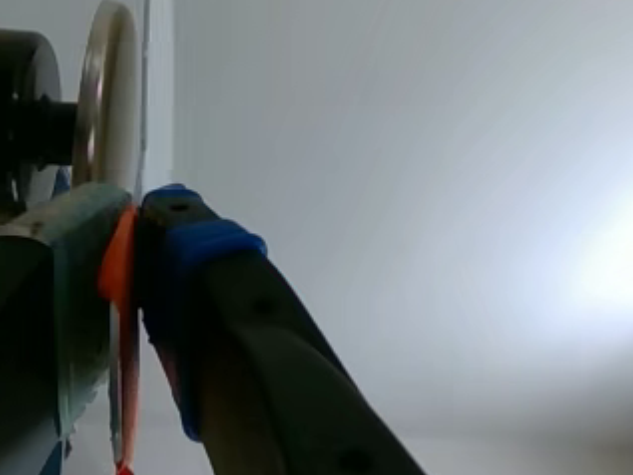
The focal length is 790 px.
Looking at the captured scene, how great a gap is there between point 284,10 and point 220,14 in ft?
0.332

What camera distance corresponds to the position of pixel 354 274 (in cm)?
187.9

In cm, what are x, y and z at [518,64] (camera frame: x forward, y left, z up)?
(134.8, -33.4, 29.0)

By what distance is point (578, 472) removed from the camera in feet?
9.044

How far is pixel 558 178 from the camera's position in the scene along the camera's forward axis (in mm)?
1602

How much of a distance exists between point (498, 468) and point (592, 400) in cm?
43.7

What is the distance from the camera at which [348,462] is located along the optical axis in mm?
68

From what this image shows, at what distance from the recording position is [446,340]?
215.4 centimetres

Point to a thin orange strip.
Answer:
(122, 346)

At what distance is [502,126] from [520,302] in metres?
0.656

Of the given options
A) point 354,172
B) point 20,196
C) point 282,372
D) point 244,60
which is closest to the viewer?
point 282,372

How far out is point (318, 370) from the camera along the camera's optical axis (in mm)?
79

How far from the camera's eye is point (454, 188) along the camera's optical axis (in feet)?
5.300

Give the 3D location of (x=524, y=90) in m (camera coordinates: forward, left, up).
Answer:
(1.400, -0.355, 0.256)

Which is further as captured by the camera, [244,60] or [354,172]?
[354,172]

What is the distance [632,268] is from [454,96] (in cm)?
74.5

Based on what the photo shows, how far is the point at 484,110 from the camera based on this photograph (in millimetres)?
1434

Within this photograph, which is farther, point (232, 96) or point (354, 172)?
point (354, 172)
